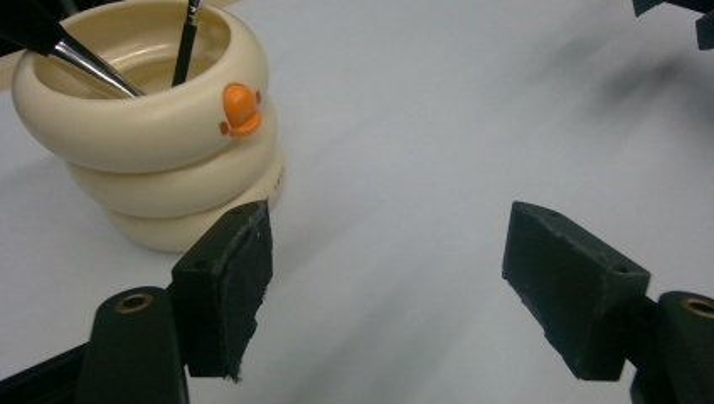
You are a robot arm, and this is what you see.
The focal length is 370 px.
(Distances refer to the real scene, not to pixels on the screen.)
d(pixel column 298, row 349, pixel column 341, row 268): 0.05 meters
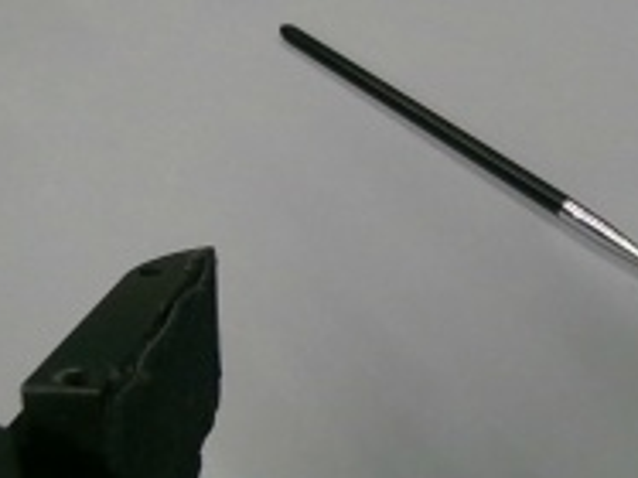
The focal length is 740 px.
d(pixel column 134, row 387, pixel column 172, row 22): 0.22 meters
